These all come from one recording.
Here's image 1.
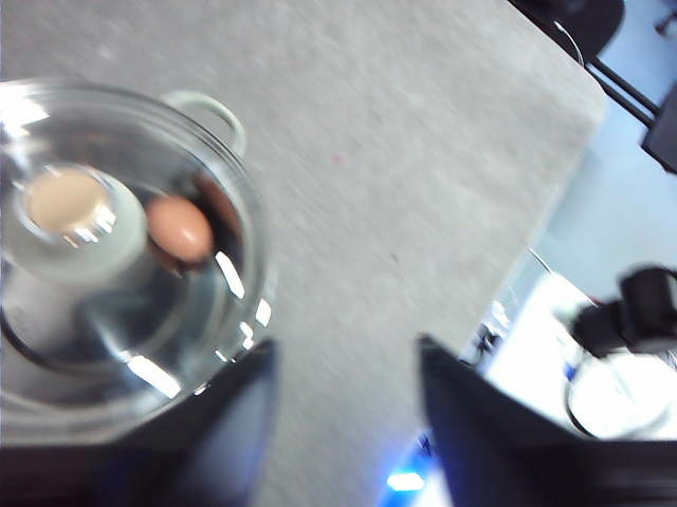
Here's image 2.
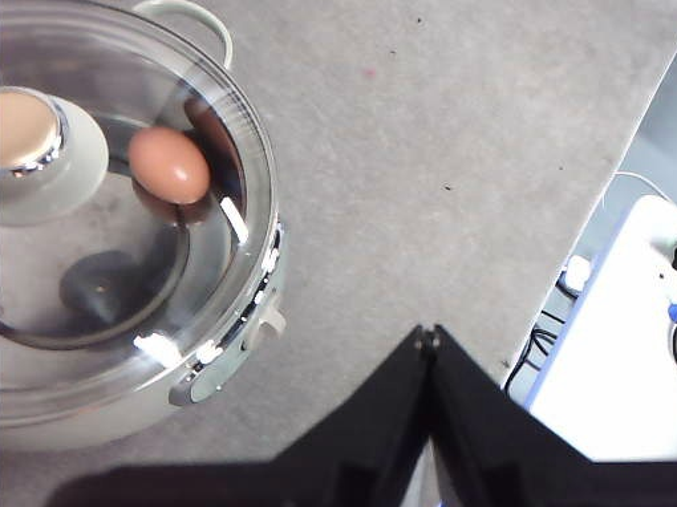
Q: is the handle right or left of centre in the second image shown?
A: left
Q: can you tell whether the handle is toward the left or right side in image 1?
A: left
